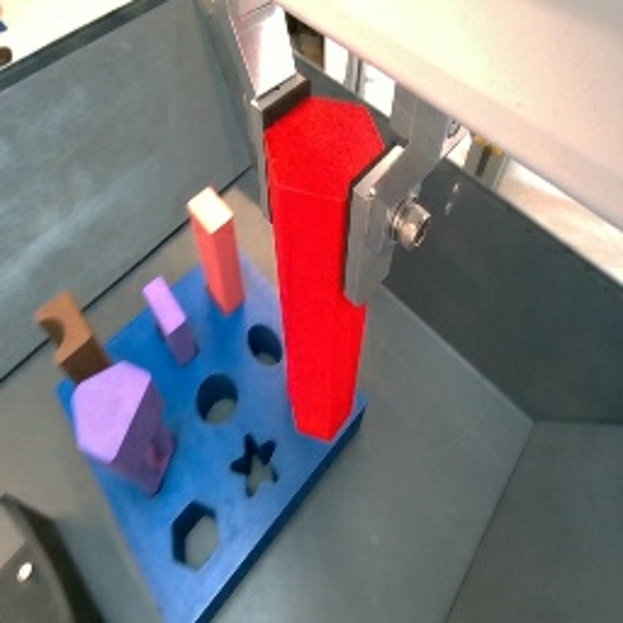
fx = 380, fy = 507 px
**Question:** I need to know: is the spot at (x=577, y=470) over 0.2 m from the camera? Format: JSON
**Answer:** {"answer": true}

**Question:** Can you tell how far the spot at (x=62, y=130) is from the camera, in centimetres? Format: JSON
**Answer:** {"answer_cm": 46.6}

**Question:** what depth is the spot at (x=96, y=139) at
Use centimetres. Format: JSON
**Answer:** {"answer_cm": 48.7}

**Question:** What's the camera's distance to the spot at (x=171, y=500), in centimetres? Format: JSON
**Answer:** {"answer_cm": 34.4}

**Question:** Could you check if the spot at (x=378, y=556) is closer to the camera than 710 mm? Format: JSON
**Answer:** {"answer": true}

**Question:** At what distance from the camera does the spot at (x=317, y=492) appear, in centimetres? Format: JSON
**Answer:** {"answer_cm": 39.6}

